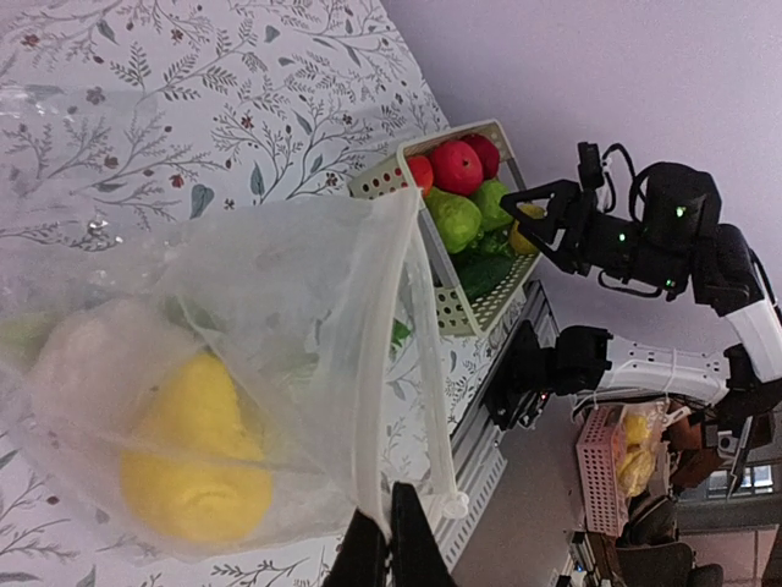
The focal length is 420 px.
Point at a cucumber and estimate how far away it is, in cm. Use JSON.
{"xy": [482, 275], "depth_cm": 48.1}
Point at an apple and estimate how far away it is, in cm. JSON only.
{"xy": [455, 159], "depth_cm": 48.9}
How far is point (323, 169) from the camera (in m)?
0.41
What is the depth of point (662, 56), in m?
0.45
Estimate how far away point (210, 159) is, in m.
0.32
